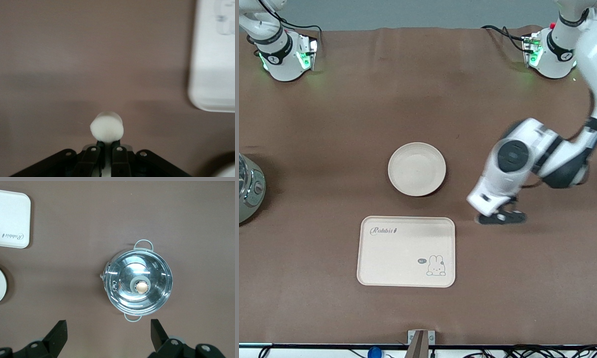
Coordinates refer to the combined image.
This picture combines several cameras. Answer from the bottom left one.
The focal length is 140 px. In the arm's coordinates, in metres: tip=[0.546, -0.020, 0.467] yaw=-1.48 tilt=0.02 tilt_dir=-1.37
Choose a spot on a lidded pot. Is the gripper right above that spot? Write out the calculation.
Lidded pot: at (137, 283)
Where the gripper would land: (112, 274)
Gap right in the picture ≈ 0.080 m
Gap up in the picture ≈ -0.016 m
Picture right, in the arm's axes = (cos(yaw), sin(yaw)) = (cos(-1.48), sin(-1.48)) = (0.091, -0.996)
Picture up, in the arm's axes = (-sin(yaw), cos(yaw)) = (0.996, 0.091)
Move = gap right · picture right + gap up · picture up = 0.080 · (0.091, -0.996) + (-0.016) · (0.996, 0.091) = (-0.009, -0.081) m
New position = tip + move = (0.546, -0.020) + (-0.009, -0.081) = (0.537, -0.101) m
Length of the move = √((-0.009)² + (-0.081)²) = 0.081 m
Lined up (within 0.02 m)? 0.081 ≥ 0.02, so no
